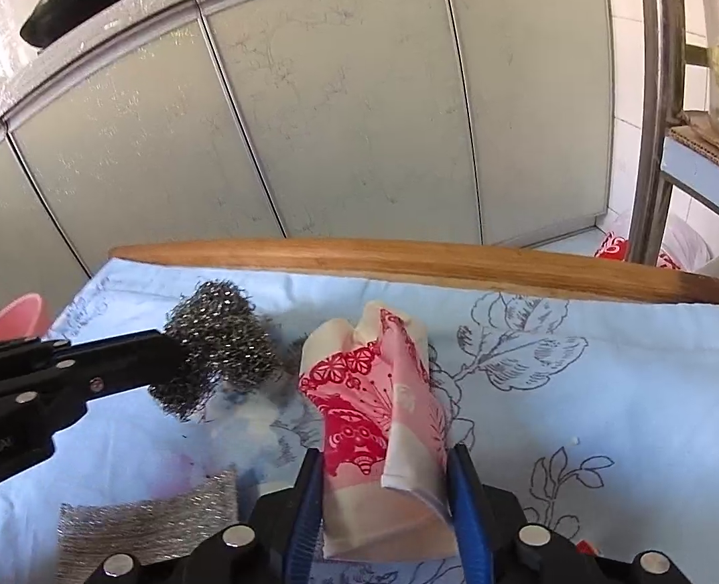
### what's the real distance point (x=149, y=491) to point (x=46, y=514)
[inches] Answer in a sentence.
As the crow flies, point (x=149, y=491) to point (x=46, y=514) is 3.5 in.

### Using depth, how far is point (x=654, y=183) from point (x=179, y=61), in inches? Answer in a sentence.
The estimated distance from point (x=179, y=61) to point (x=654, y=183) is 26.2 in.

### Tell me how far into the scene point (x=175, y=386) sits, measured from the camera. [inches] Answer in a sentence.
The picture puts point (x=175, y=386) at a depth of 6.1 in.

### Depth reading at point (x=654, y=183), in inches? Answer in a sentence.
The depth at point (x=654, y=183) is 12.2 in.

### how far away is point (x=46, y=514) from the camera in this shot
[inches] Answer in a sentence.
Point (x=46, y=514) has a depth from the camera of 6.4 in.

